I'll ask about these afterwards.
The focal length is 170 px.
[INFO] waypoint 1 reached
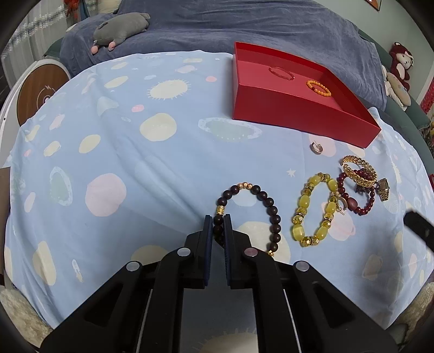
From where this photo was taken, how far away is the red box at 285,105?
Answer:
Approx. 0.167 meters.
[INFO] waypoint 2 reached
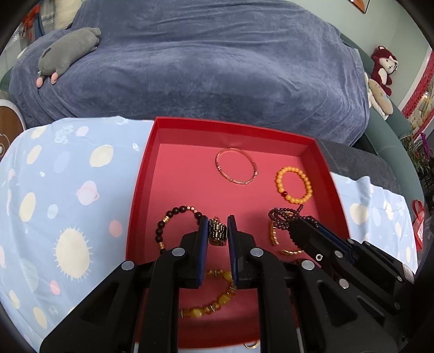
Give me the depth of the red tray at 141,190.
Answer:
Approx. 0.152 meters.
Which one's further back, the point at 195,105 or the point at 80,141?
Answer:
The point at 195,105.
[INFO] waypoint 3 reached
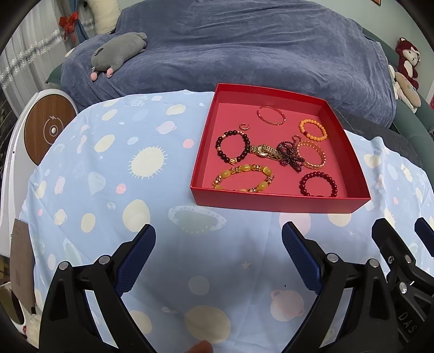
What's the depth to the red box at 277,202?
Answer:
Approx. 0.179 meters.
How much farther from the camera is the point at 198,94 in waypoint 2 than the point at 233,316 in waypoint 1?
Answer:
0.510 meters.
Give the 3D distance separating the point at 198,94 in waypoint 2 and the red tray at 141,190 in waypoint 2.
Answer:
Approx. 0.559 meters.
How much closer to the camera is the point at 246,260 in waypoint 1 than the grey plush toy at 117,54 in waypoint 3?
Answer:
0.579 meters.
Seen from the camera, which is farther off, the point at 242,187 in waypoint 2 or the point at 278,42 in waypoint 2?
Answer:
The point at 278,42 in waypoint 2.
